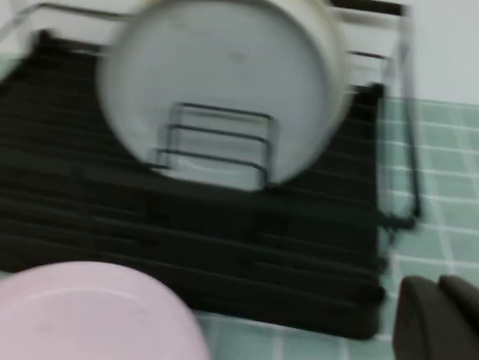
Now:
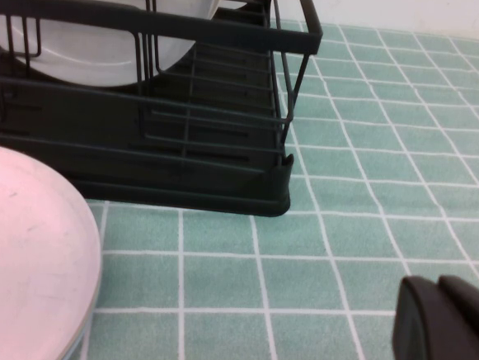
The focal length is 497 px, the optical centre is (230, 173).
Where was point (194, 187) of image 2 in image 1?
[291, 312]
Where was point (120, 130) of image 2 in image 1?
[231, 245]
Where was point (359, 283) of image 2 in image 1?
out of view
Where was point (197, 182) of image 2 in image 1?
[294, 306]
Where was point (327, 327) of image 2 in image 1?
out of view
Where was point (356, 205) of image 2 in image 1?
hidden
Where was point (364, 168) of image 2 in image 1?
hidden
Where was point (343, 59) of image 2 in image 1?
[456, 148]
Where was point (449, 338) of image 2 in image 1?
on the gripper
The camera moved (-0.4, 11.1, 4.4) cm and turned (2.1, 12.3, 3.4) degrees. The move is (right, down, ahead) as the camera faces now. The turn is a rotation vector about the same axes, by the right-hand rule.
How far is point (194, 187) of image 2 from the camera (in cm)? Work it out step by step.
In image 1: (291, 312)
Lens distortion: small
Without the rotation = (291, 312) rotated by (-2.1, -12.3, -3.4) degrees = (193, 330)
Shift in y = 330 - 187 = 143 px
Pixels from centre = 330 - 173 = 157 px
Depth = (focal length · move down - pixels from centre · move ahead) / shift = (497 · 11.1 - 157 · 4.4) / 143 = (5516.7 - 690.8) / 143 = 4825.9 / 143 = 33.7 cm
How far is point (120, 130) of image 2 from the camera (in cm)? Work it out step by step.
In image 1: (231, 245)
Lens distortion: small
Without the rotation = (231, 245) rotated by (-2.1, -12.3, -3.4) degrees = (127, 269)
Shift in y = 269 - 130 = 139 px
Pixels from centre = 269 - 173 = 96 px
Depth = (focal length · move down - pixels from centre · move ahead) / shift = (497 · 11.1 - 96 · 4.4) / 139 = (5516.7 - 422.4) / 139 = 5094.3 / 139 = 36.6 cm
